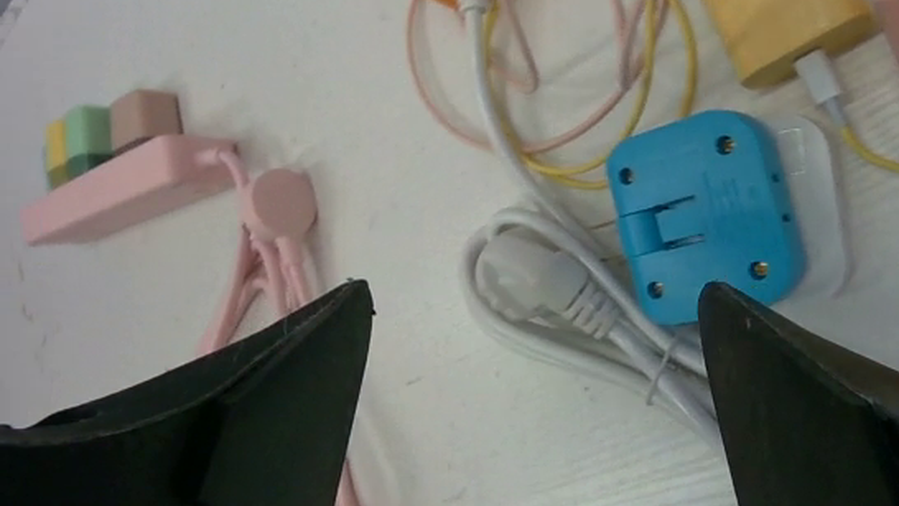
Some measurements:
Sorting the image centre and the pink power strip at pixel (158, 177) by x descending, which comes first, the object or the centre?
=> the centre
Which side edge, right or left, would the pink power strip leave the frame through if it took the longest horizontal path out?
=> right
